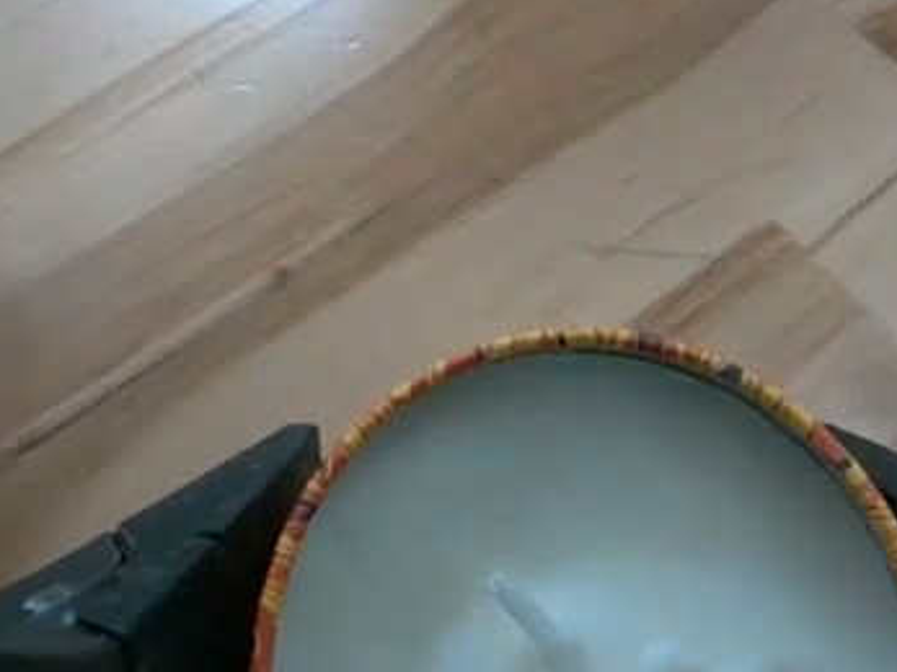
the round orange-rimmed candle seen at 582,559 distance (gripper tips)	0.029 meters
